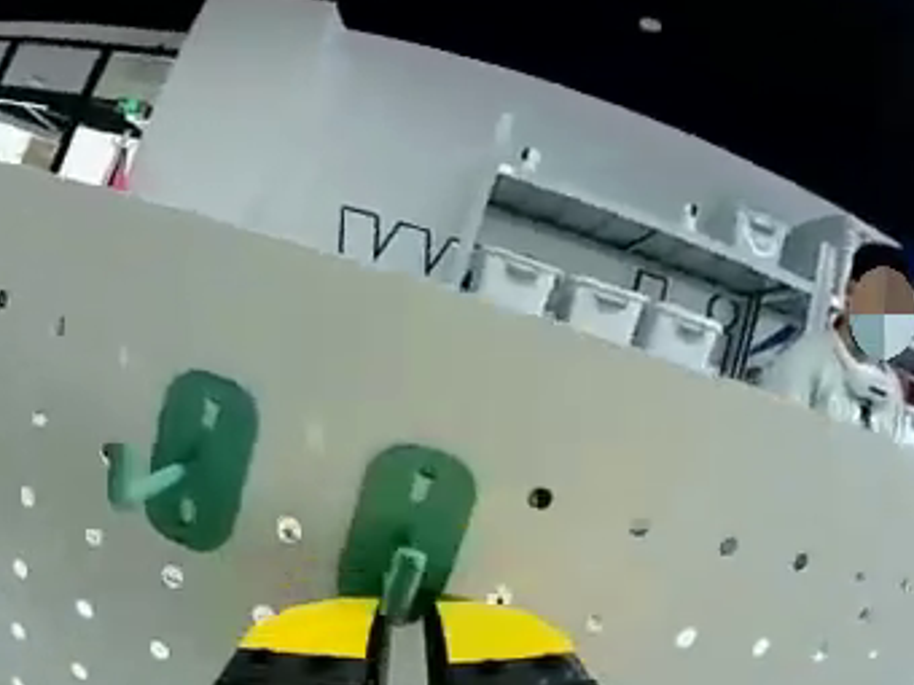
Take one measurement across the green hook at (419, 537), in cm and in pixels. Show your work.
True span ~ 2.4 cm
Edge pixels: (355, 515), (457, 550)
Apparent span = sqrt((457 - 355)**2 + (550 - 515)**2) = 108 px
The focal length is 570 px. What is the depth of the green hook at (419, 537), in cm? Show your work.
Depth = focal length * true span / apparent span = 570 * 2.4 / 108 = 12.7 cm
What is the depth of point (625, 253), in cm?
253.4
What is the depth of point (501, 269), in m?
1.995
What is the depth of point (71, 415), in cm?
13.0
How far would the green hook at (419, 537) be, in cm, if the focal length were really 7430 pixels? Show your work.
Depth = focal length * true span / apparent span = 7430 * 2.4 / 108 = 165.1 cm
